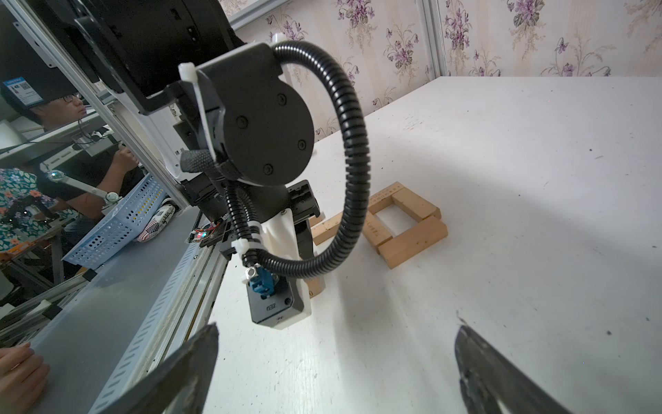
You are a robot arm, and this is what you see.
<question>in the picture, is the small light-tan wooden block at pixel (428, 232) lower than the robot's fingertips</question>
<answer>No</answer>
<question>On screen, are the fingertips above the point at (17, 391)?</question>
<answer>Yes</answer>
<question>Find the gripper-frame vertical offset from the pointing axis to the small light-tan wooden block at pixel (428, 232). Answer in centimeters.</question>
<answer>Down 5.1 cm</answer>
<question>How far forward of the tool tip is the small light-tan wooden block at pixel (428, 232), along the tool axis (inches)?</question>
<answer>Approximately 6.2 in</answer>
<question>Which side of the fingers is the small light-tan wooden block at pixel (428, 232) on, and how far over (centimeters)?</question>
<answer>Right 10.8 cm</answer>
